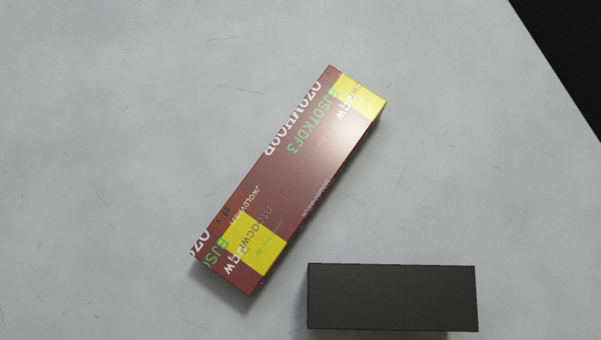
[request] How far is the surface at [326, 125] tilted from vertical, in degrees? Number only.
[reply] 90
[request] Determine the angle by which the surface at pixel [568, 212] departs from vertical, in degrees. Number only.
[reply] 90
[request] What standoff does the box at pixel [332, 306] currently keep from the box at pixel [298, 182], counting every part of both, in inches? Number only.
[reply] 0.8
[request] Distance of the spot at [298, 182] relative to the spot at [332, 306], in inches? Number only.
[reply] 3.7
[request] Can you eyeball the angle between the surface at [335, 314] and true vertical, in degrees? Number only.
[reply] 90
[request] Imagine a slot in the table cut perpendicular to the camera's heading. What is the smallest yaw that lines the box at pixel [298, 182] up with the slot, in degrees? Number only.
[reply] 55
